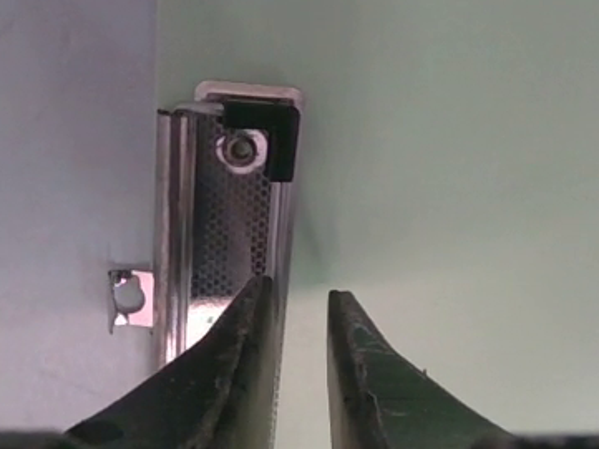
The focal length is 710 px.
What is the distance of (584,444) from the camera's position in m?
0.034

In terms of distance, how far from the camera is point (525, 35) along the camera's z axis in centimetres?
14.8

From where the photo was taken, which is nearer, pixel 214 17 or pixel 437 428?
pixel 437 428

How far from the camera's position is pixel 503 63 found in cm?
15.0

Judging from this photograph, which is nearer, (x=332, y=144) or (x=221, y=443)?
(x=221, y=443)

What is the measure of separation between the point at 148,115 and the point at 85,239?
3.1cm

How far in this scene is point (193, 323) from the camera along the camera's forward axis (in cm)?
16.1

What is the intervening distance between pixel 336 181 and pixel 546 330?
65 mm

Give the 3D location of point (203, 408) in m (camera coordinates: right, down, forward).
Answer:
(-0.011, 0.022, 0.085)

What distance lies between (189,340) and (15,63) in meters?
0.070

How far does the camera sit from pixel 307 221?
158mm

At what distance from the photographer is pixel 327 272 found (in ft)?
0.533

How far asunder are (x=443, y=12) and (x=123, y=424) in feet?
0.346

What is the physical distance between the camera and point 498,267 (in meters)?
0.165

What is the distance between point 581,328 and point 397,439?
0.380ft

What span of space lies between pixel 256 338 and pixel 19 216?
67 mm

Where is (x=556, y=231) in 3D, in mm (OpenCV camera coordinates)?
(59, 2, 163)

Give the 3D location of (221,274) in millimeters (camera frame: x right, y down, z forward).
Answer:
(-17, 11, 157)

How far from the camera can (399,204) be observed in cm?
15.8

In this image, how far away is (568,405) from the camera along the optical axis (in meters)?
0.180
